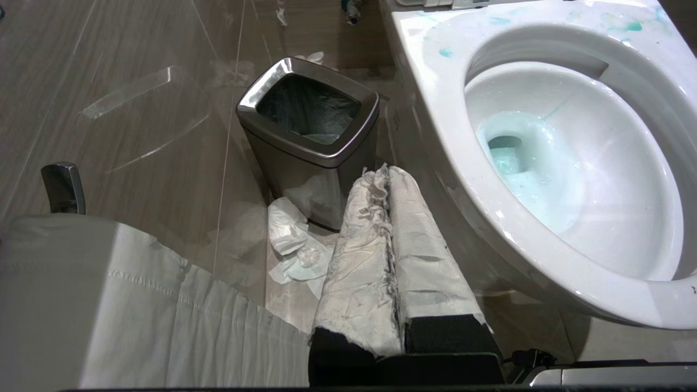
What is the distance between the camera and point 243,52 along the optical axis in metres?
0.819

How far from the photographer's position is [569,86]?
565 millimetres

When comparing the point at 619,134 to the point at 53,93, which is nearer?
the point at 53,93

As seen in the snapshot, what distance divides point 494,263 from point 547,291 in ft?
0.210

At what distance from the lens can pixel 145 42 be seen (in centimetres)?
40.3

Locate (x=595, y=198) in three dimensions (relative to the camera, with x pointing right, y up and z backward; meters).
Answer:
(0.379, 0.006, -0.528)

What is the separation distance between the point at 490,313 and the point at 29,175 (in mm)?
746

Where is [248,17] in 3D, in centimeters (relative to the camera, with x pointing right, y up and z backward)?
(-25.5, 48.3, -91.6)

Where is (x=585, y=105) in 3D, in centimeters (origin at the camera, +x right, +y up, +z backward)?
(38.8, 15.7, -56.3)

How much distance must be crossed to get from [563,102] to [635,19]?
0.142 m

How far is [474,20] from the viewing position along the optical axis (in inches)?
20.41

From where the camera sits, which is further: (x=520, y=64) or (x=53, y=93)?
(x=520, y=64)

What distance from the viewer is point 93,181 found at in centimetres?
29.2

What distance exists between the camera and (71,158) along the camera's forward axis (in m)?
0.273

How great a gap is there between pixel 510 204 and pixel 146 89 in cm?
42.5

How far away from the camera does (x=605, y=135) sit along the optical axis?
1.796 feet

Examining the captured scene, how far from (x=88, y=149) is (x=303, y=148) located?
33.9 cm

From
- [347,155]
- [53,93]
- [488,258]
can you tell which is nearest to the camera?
[53,93]

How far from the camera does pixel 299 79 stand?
2.283ft

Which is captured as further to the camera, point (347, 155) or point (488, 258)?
point (347, 155)

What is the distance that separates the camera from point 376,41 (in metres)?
1.067

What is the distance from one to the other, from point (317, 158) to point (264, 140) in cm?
11.7

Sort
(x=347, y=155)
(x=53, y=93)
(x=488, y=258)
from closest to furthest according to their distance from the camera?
(x=53, y=93)
(x=488, y=258)
(x=347, y=155)
